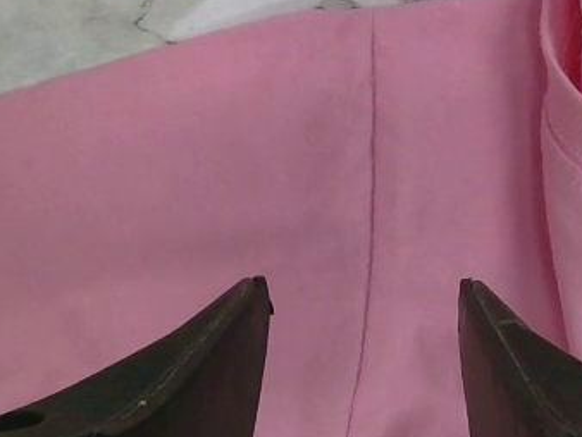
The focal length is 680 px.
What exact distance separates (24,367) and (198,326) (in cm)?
11.7

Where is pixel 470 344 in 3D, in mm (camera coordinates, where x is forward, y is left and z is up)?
(123, -34, -24)

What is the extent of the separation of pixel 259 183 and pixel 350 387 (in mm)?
72

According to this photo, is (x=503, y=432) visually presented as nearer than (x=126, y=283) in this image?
Yes

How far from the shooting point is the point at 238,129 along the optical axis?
19.9cm

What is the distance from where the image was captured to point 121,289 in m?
0.21

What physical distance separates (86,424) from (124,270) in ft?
0.43

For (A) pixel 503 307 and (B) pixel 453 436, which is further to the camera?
(B) pixel 453 436

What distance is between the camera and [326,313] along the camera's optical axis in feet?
0.69

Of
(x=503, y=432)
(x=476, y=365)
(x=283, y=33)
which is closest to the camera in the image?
(x=503, y=432)

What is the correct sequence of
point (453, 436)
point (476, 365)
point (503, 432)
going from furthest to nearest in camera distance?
point (453, 436), point (476, 365), point (503, 432)

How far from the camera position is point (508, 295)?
0.21 meters

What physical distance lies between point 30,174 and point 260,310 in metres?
0.10

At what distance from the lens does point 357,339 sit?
0.21 m

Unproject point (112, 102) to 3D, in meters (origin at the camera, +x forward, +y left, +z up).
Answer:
(0.197, 0.049, 0.033)

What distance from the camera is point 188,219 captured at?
0.20 metres

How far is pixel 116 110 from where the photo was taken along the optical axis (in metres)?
0.20

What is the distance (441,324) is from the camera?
21.3 centimetres

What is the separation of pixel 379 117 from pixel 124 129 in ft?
0.24

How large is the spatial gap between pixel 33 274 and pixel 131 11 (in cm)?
8.0

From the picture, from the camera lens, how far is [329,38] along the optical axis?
19.4cm

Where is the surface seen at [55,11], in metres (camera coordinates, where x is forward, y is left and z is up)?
(0.191, 0.063, 0.056)
